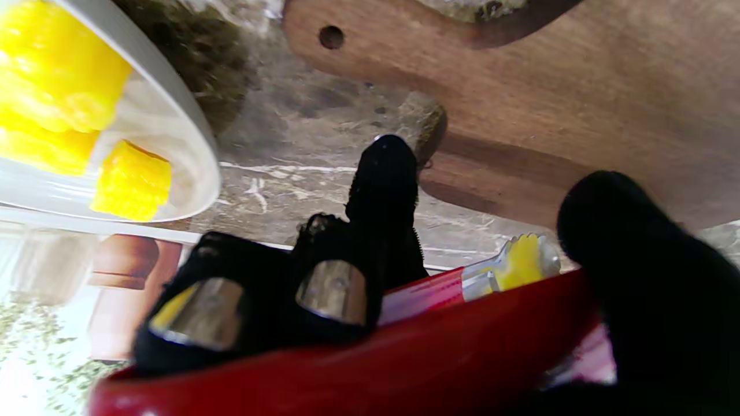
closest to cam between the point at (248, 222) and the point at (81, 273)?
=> The point at (248, 222)
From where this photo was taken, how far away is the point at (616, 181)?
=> Approximately 7.6cm
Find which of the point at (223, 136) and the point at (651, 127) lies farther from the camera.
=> The point at (223, 136)
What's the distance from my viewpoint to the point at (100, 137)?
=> Approximately 19.5cm
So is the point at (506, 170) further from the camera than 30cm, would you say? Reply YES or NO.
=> NO
